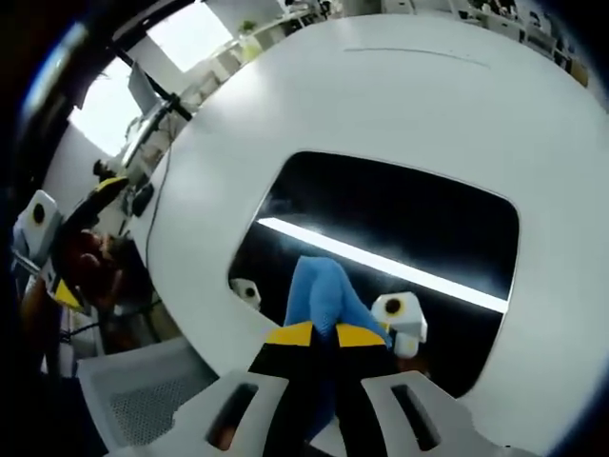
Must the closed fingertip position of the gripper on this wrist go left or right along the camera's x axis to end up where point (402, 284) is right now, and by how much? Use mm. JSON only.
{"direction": "right", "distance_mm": 46}

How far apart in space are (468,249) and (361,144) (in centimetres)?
13.7

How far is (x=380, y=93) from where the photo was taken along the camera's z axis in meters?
0.202

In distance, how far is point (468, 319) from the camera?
9.4 centimetres

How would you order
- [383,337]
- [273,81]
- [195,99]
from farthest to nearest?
1. [195,99]
2. [273,81]
3. [383,337]

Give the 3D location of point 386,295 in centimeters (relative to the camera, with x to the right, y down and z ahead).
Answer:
(4.8, 4.2, 12.3)

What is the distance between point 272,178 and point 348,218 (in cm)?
10.2

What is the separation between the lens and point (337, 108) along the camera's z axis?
0.217m

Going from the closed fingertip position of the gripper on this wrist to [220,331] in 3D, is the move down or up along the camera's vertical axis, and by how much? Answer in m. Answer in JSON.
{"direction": "down", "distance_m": 0.043}

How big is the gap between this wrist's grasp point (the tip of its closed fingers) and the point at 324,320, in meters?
0.022

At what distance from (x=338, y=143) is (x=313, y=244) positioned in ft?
0.363

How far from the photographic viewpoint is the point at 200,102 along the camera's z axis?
3.249 metres

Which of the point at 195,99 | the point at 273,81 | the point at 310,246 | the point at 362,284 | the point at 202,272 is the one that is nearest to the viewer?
the point at 362,284

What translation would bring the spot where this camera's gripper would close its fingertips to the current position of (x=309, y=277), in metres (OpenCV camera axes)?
(-0.015, -0.026, 0.003)

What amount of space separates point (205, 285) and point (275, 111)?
26.4 centimetres

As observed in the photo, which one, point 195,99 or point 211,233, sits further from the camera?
point 195,99

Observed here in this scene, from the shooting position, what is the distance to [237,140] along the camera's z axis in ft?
0.903

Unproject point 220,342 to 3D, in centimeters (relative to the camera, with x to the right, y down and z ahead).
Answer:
(-9.4, 10.8, 16.2)

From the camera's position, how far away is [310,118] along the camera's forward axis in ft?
0.742

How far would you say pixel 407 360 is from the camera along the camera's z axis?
0.101m

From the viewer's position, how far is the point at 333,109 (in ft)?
0.716

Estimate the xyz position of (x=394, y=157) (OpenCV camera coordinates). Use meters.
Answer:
(0.072, -0.068, 0.163)

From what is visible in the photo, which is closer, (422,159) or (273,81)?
(422,159)

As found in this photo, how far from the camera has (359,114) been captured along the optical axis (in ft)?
0.653

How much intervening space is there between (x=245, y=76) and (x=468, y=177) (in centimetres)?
62.7

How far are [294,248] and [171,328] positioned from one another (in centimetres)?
163.6

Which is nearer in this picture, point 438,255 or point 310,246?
point 438,255
